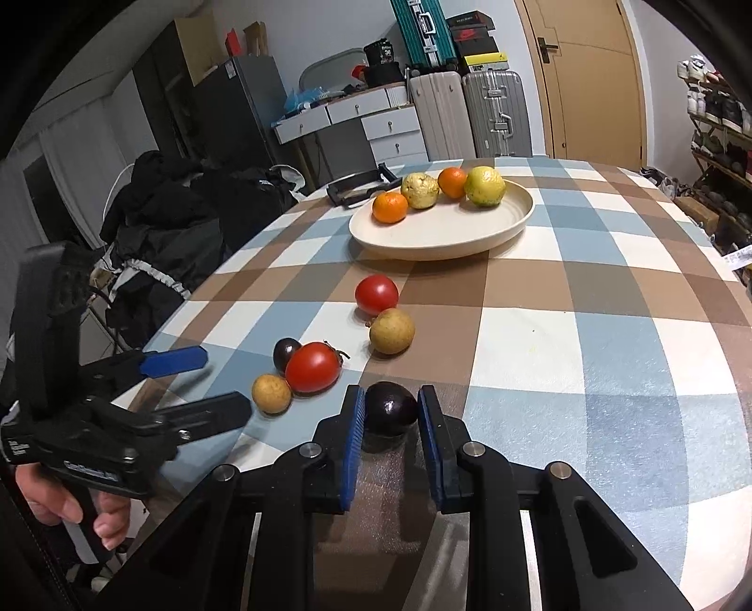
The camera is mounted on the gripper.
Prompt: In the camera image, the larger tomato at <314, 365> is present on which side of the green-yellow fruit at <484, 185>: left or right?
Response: Left

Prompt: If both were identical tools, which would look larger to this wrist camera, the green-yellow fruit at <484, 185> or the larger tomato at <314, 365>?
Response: The larger tomato

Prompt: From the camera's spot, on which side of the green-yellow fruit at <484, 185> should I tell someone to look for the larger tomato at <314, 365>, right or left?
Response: Left

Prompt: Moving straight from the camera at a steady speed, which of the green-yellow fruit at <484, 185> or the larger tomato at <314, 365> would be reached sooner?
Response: The larger tomato

